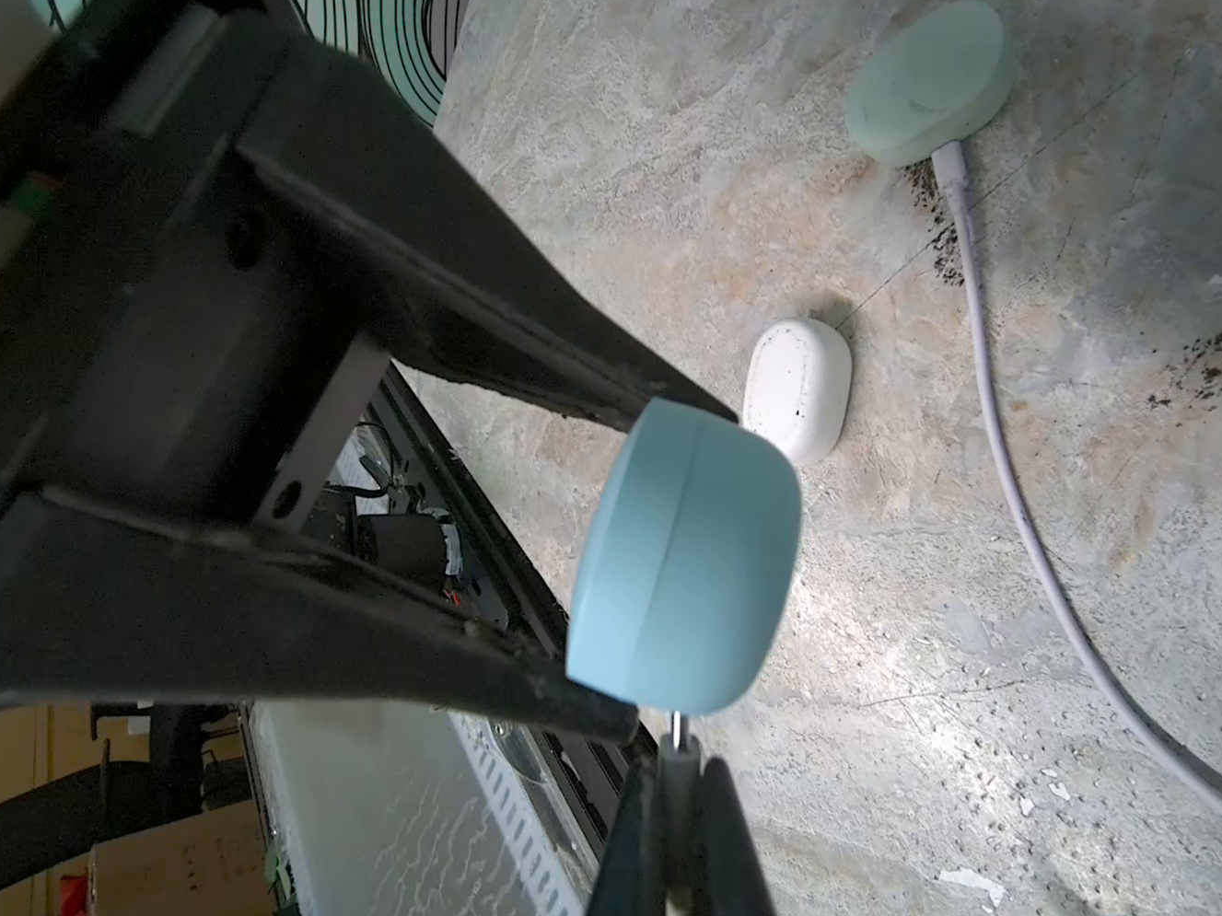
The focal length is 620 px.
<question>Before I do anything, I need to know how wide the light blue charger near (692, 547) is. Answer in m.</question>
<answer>about 0.026 metres</answer>
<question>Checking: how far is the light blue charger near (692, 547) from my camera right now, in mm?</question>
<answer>about 76 millimetres</answer>
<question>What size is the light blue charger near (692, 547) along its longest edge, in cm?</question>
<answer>about 3.7 centimetres</answer>
